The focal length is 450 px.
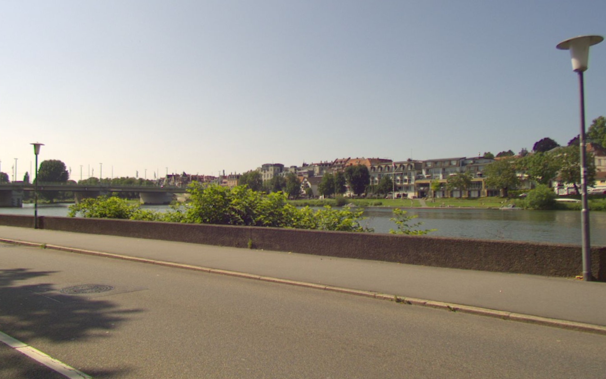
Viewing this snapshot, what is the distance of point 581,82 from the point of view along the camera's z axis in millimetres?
8075

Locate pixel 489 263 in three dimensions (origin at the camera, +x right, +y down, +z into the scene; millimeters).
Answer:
(3432, 1345, 8925)

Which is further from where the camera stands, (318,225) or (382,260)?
(318,225)

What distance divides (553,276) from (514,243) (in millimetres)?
784

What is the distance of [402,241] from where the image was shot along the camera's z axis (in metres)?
9.87

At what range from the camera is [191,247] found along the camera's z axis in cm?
1285

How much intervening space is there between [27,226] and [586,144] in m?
21.9

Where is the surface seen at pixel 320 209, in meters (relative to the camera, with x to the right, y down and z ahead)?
(0.50, 0.59, 13.75)

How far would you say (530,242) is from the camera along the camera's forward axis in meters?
8.66

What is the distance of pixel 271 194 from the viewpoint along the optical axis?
1362 centimetres

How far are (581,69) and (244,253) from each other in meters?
8.02

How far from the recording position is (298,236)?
447 inches

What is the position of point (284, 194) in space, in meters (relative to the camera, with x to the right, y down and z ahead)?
(-0.62, 0.16, 14.20)

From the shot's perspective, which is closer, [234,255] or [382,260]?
[382,260]

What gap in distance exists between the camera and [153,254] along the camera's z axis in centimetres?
1145

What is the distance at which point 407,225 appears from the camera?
460 inches

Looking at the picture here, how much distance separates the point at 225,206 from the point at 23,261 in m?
5.75

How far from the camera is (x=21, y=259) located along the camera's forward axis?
1077cm

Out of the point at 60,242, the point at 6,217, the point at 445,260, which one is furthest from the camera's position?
the point at 6,217

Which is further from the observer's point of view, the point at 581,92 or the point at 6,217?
the point at 6,217

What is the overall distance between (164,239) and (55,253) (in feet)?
10.9

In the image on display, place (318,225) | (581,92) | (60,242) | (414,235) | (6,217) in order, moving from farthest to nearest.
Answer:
(6,217), (60,242), (318,225), (414,235), (581,92)

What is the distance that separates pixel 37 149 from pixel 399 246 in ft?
58.5
